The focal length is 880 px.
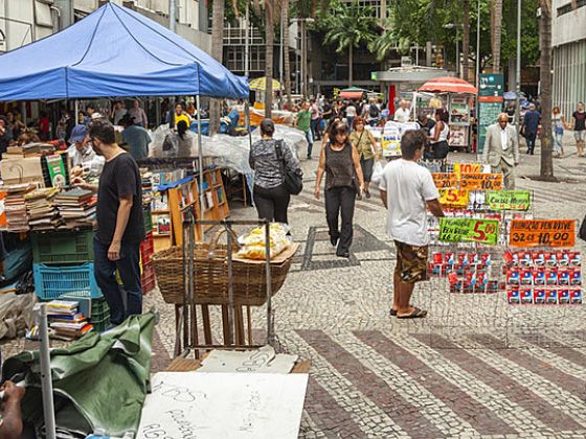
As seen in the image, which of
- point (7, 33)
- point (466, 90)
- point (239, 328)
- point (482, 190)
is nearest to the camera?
point (239, 328)

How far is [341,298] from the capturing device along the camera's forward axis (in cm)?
929

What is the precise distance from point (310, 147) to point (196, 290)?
21.9 meters

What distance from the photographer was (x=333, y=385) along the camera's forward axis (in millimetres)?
6558

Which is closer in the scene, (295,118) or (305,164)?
(305,164)

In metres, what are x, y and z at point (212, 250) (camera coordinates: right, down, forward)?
(-0.56, 0.21, 6.16)

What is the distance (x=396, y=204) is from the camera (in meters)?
8.13

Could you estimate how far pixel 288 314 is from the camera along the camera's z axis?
8.71 meters

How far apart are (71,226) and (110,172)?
150cm

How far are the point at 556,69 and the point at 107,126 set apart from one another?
1941 inches

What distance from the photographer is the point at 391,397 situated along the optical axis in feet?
20.6

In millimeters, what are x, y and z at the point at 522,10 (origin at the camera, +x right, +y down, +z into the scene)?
(12869, -11697, 49356)

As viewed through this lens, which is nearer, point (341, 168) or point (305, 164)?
point (341, 168)

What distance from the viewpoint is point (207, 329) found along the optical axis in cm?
648

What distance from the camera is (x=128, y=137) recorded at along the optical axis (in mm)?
14704

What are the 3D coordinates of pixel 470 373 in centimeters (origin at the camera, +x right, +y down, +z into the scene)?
(136, 119, 678)

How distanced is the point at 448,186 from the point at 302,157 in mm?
16922

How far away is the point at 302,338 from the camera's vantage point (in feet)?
25.7

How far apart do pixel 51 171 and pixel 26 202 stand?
1.00m

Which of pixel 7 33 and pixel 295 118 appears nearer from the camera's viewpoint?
pixel 7 33

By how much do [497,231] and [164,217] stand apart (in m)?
4.50

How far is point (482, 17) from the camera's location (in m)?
65.0

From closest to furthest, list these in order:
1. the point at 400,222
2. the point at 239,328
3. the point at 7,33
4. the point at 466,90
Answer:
the point at 239,328 < the point at 400,222 < the point at 7,33 < the point at 466,90
